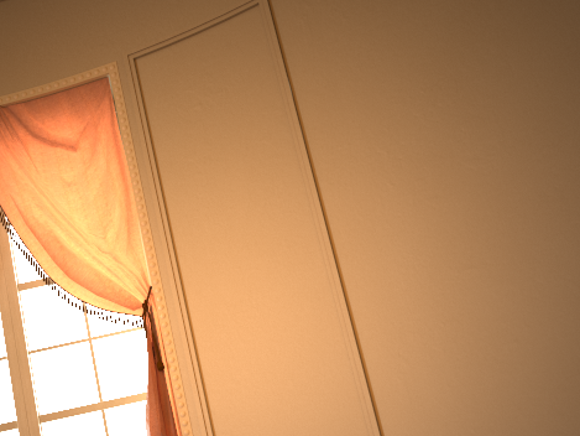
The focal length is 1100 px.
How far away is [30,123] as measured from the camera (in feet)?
16.2

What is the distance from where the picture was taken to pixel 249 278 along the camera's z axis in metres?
4.46

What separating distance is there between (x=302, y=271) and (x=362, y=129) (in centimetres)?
61

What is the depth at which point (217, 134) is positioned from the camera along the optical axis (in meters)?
4.71

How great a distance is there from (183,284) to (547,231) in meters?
1.49

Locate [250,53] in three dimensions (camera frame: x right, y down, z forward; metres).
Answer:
(-0.17, -0.69, 4.78)

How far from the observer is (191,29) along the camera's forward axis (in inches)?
193

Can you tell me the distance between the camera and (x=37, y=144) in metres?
4.93

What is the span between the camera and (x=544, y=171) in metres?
3.96

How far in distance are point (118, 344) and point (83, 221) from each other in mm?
560

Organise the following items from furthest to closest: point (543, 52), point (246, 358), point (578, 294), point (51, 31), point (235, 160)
point (51, 31) → point (235, 160) → point (246, 358) → point (543, 52) → point (578, 294)

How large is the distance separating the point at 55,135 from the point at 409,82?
1.60 m

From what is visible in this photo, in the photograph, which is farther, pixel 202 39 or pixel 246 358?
pixel 202 39

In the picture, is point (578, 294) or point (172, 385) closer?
point (578, 294)

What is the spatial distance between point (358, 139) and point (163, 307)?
1.04 metres

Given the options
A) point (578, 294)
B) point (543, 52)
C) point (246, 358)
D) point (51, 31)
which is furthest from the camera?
point (51, 31)

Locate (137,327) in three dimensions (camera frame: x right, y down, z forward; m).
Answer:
(-0.67, 0.48, 4.77)

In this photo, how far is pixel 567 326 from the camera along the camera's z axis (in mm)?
3794

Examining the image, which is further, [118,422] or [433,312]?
[118,422]

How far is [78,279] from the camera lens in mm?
4583

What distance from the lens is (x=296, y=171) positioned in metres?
4.52

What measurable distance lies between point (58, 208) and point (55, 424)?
944mm

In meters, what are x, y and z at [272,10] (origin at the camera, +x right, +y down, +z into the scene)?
(-0.08, -0.87, 4.79)
